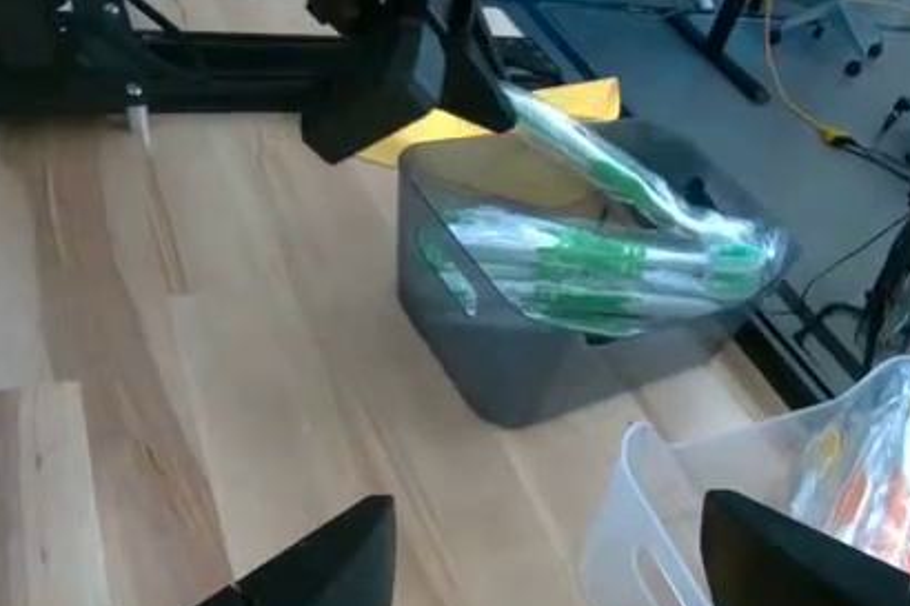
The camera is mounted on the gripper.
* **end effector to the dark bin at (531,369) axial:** 21.3 centimetres.
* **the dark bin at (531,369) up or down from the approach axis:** Down.
